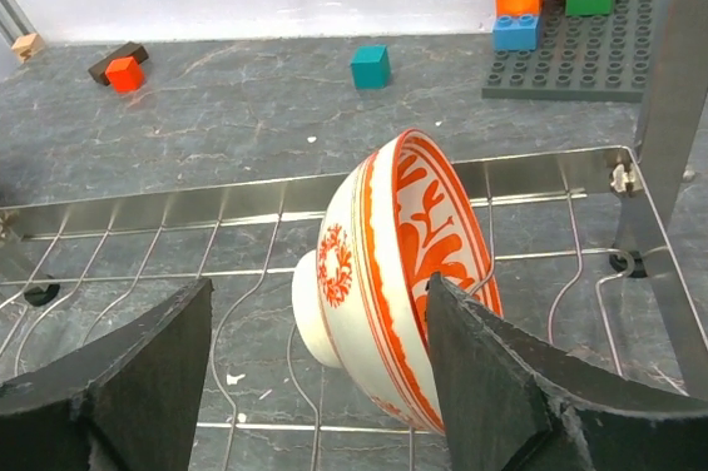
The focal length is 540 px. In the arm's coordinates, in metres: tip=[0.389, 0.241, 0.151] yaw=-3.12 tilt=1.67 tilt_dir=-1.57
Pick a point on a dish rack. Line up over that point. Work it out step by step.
Dish rack: pixel (306, 459)
Spot straight below the gripper: (342, 349)
Error right in the picture ≈ -0.042 m
Error up in the picture ≈ 0.012 m (measured in the arm's xy plane; from this camera angle, the point appears below the landing spot)
Picture right, in the arm's axes = (cos(yaw), sin(yaw)) = (cos(-3.12), sin(-3.12)) = (-1.000, -0.022)
Picture up, in the arm's axes = (-sin(yaw), cos(yaw)) = (0.022, -1.000)
Move = error right × picture right + error up × picture up = -0.042 × (-1.000, -0.022) + 0.012 × (0.022, -1.000) = (0.042, -0.011) m
New position = tip + move = (0.389, 0.241) + (0.042, -0.011) = (0.431, 0.230) m
Distance to move = √(0.042² + (-0.011)²) = 0.043 m
Lined up before the move (within 0.02 m)? 0.043 ≥ 0.02, so no
